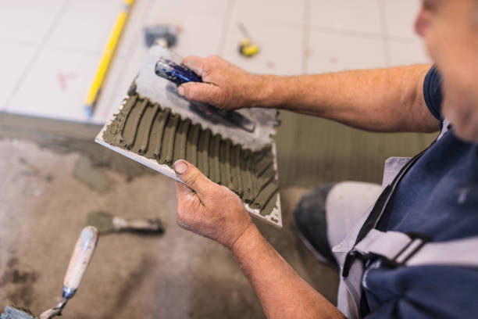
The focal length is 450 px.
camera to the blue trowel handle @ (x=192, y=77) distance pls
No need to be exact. about 68 centimetres
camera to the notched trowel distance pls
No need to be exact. about 69 centimetres
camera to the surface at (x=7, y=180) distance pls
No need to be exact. about 96 centimetres
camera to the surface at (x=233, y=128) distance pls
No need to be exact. about 73 centimetres
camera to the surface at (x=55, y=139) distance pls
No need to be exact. about 101 centimetres
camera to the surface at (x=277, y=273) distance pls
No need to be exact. about 60 centimetres
